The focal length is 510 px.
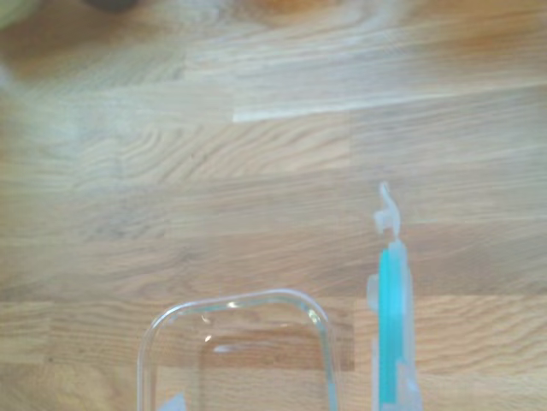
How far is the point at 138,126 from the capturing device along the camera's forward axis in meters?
0.462

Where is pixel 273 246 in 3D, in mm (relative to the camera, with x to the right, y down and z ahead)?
(-6, 28, 389)

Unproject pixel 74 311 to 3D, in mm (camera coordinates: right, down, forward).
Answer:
(-167, 83, 419)

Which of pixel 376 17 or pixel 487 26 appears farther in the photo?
pixel 376 17

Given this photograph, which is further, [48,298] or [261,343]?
[48,298]

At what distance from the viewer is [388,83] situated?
1.326 feet

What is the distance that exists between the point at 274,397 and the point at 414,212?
0.162 metres

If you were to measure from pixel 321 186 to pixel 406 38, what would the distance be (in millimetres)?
138

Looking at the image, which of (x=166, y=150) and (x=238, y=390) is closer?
(x=238, y=390)

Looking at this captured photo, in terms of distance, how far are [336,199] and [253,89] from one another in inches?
4.99

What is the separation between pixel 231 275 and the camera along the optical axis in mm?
391

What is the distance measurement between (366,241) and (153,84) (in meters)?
0.247

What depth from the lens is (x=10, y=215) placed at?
470mm

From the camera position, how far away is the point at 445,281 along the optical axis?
34.6cm

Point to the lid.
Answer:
(391,325)

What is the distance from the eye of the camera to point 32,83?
20.34 inches

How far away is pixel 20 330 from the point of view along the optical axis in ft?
1.402

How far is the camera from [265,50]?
44.8 centimetres
